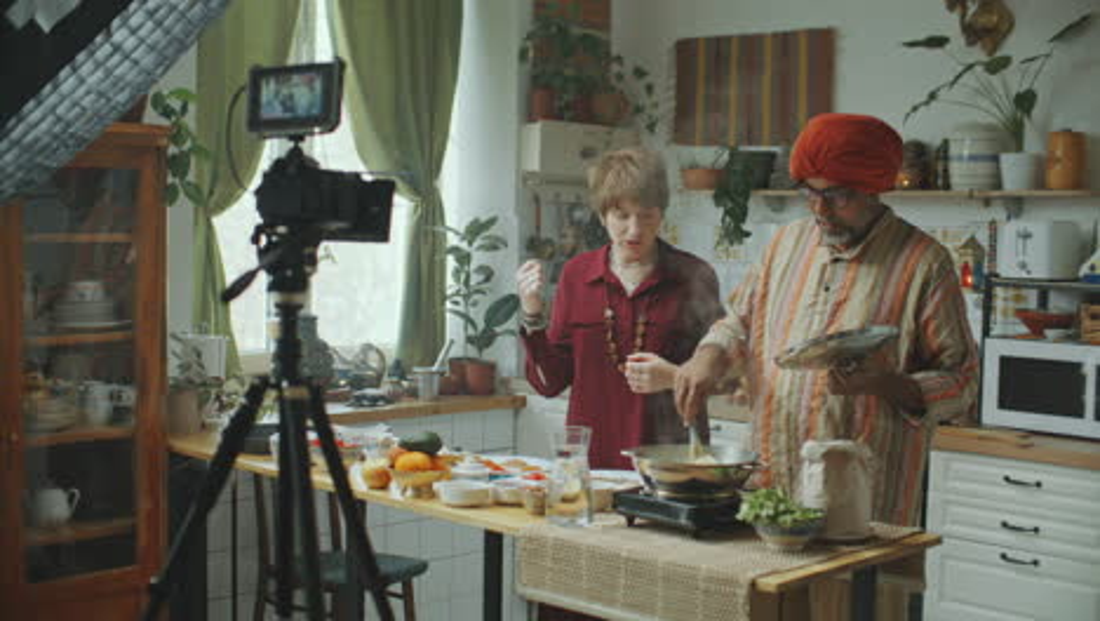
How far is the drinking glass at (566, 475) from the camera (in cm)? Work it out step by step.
Opposite edges: (569, 426), (569, 524)
Physical size ≈ 19.7 cm
Size in the image = 524 - 426 = 98 px
Focal length ≈ 1370 px
Depth = focal length * physical size / size in the image = 1370 * 19.7 / 98 = 275.4 cm
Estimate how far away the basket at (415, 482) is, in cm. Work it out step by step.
Opposite edges: (391, 479), (450, 478)
Physical size ≈ 13.0 cm
Size in the image = sqrt((450 - 391)^2 + (479 - 478)^2) = 59 px
Depth = focal length * physical size / size in the image = 1370 * 13.0 / 59 = 301.9 cm
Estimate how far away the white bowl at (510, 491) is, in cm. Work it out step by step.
Opposite edges: (491, 488), (535, 488)
Physical size ≈ 9.4 cm
Size in the image = 535 - 491 = 44 px
Depth = focal length * physical size / size in the image = 1370 * 9.4 / 44 = 292.7 cm
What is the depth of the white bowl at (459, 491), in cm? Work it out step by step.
Opposite edges: (435, 493), (493, 493)
Physical size ≈ 12.4 cm
Size in the image = 493 - 435 = 58 px
Depth = focal length * physical size / size in the image = 1370 * 12.4 / 58 = 292.9 cm
